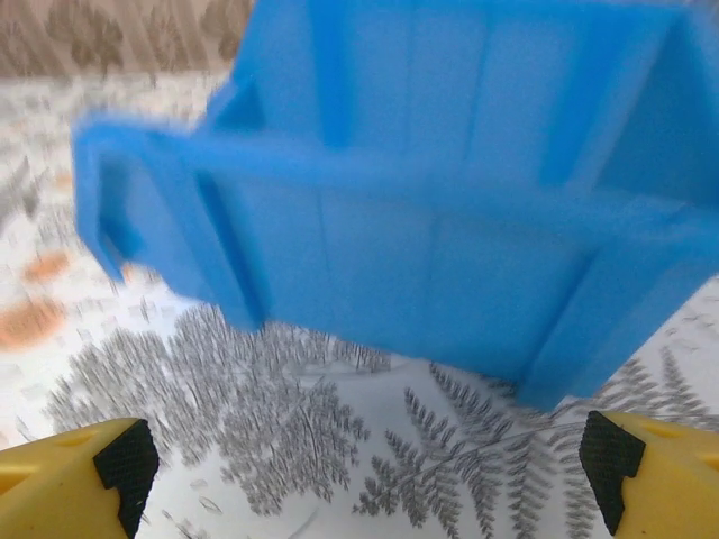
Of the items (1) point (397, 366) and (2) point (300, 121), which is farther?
(2) point (300, 121)

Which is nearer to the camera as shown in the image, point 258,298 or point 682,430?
point 682,430

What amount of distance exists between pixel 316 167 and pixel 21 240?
0.239 metres

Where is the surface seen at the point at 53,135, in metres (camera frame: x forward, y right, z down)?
(0.334, -0.238, -0.103)

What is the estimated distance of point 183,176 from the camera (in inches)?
5.36

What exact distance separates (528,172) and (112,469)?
0.249 metres

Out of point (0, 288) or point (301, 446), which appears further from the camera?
point (0, 288)

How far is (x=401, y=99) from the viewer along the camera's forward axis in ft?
0.819

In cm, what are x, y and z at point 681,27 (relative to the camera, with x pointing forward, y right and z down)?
(18.2, 13.3, -10.1)

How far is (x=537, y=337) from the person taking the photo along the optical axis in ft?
0.527

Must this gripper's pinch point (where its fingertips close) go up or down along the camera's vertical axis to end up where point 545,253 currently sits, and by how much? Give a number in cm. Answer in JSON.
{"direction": "up", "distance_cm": 4.0}

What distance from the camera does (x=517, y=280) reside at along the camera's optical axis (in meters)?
0.138

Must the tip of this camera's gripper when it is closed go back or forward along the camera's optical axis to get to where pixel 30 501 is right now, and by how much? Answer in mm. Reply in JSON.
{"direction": "back", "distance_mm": 33}

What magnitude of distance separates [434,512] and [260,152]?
14.3cm

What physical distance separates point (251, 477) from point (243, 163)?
0.124 meters

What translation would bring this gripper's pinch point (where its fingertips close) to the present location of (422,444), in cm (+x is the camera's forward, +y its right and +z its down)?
(8.7, 2.4, 3.7)

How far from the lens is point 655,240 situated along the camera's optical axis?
0.347 ft

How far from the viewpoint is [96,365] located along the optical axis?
20.7cm

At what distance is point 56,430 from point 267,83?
21.0 cm

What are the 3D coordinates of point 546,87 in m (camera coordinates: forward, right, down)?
(0.219, 0.093, -0.092)

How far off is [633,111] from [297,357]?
0.199 m

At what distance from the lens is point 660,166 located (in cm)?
16.9

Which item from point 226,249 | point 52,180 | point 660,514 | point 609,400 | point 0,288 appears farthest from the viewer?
point 52,180

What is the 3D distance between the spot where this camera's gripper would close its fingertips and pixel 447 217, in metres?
0.064

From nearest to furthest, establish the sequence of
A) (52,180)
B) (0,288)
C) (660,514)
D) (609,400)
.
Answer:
(660,514) < (609,400) < (0,288) < (52,180)

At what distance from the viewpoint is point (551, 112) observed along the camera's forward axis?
228mm

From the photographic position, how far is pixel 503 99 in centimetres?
23.1
